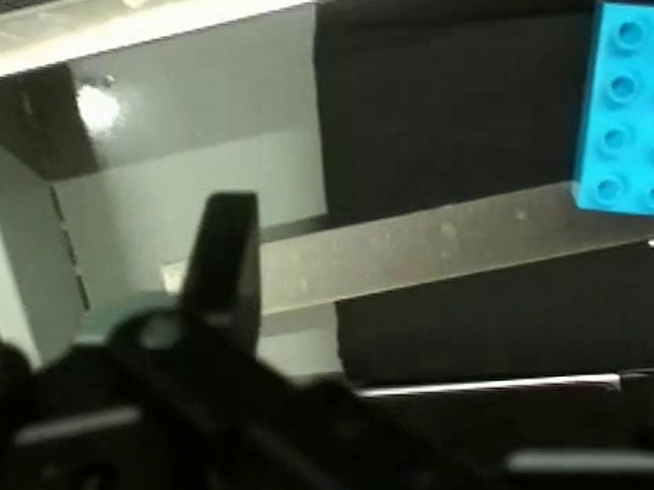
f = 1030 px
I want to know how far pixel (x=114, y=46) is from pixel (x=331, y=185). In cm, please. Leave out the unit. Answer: 9.7
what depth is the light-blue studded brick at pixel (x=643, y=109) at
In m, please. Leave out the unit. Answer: 0.313
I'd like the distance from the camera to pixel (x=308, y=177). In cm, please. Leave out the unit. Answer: 39.8
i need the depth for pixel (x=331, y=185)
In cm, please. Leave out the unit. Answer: 36.9
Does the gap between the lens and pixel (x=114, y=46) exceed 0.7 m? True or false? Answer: false
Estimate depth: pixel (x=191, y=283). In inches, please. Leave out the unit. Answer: 5.0
